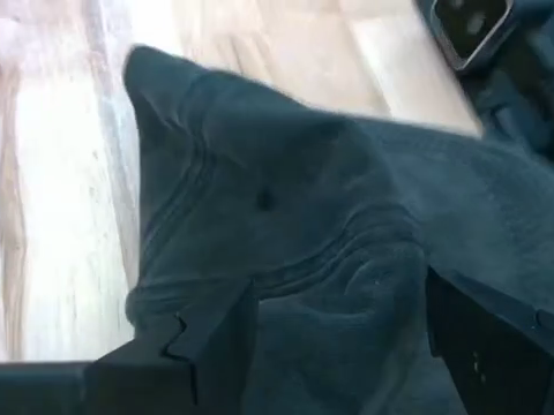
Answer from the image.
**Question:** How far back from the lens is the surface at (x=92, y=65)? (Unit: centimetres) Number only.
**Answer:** 20

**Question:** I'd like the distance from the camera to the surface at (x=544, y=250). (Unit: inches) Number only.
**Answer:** 5

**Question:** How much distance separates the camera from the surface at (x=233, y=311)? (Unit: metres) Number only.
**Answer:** 0.08

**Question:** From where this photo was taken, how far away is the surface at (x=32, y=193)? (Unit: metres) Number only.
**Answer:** 0.17

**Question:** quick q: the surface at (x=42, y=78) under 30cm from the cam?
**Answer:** Yep.

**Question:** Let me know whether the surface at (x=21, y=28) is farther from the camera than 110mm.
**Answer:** Yep.

